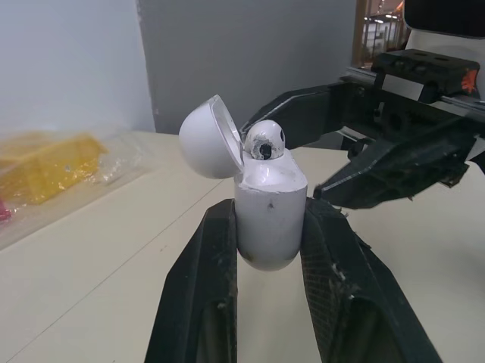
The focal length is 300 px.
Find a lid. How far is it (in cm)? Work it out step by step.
Location: (209, 138)
Opposite edges: (195, 110), (226, 177)
Apparent span = sqrt((226 - 195)^2 + (177 - 110)^2) = 74 px
Physical span: about 2.1 cm
Distance = focal length * physical span / apparent span = 300 * 2.1 / 74 = 8.5 cm
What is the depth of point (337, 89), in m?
0.138
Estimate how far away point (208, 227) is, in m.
0.077
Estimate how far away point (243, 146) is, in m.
0.088
